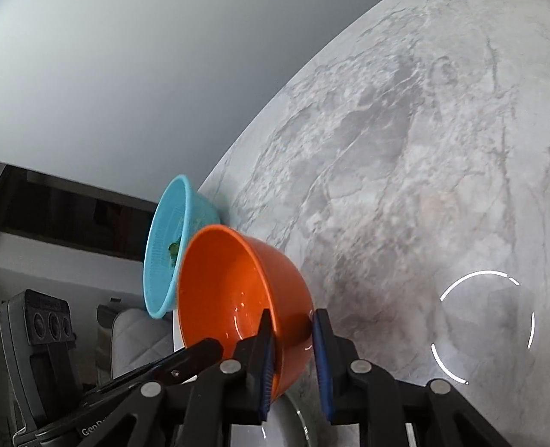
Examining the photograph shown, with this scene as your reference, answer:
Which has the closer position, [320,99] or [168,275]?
[320,99]

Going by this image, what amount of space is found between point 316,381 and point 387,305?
0.367ft

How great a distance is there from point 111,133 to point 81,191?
2239mm

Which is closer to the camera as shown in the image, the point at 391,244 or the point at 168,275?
the point at 391,244

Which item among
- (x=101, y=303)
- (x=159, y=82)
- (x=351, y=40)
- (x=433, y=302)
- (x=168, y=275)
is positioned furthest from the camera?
(x=101, y=303)

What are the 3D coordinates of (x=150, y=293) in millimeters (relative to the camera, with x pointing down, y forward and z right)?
(137, 483, -258)

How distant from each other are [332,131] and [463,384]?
0.302 meters

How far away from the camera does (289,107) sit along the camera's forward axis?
40.5 centimetres

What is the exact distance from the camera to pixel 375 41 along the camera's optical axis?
288 mm

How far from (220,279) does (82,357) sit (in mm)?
4302

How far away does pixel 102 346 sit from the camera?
2285 mm

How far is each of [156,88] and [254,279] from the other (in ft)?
2.711

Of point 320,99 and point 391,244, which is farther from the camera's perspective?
point 320,99

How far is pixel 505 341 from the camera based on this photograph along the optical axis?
115mm

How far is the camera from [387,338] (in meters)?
0.192

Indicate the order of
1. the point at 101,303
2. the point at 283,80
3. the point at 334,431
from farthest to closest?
the point at 101,303
the point at 283,80
the point at 334,431

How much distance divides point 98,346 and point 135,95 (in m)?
2.968

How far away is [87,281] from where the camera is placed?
1.569 m

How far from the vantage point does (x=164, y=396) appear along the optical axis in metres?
0.063

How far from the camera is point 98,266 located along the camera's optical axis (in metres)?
1.703

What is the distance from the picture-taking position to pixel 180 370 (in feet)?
0.520

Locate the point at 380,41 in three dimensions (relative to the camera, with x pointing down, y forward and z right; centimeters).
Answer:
(-25.9, 28.0, 13.9)

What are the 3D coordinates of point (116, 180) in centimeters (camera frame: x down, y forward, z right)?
(-19.7, 97.9, -68.2)
